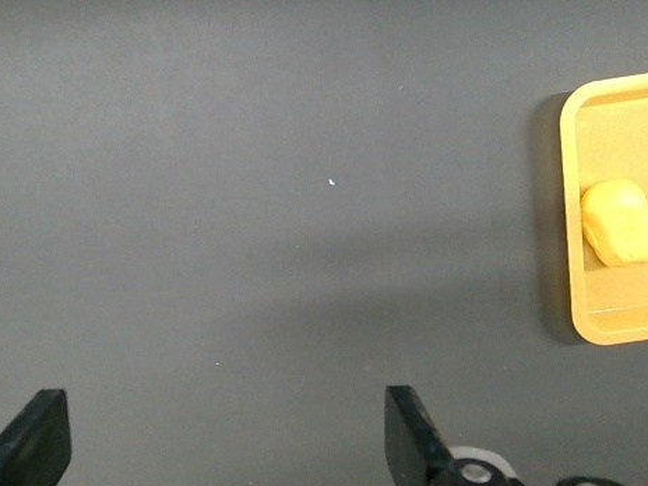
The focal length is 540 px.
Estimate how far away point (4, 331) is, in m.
0.58
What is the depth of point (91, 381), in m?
0.58
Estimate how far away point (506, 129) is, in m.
0.54
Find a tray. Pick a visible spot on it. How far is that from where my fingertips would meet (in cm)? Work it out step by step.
Where the fingertips would meet: at (228, 422), depth ≈ 16.4 cm
Tray: at (636, 127), depth ≈ 53.7 cm
Ahead = object depth - fingertip depth = 53.7 - 16.4 = 37.3 cm
Right of the fingertips ≈ 38.4 cm
Down from the fingertips ≈ -15.3 cm
Straight-line distance = sqrt(ahead^2 + right^2 + down^2) = sqrt(37.3^2 + 38.4^2 + (-15.3)^2) = 55.7 cm
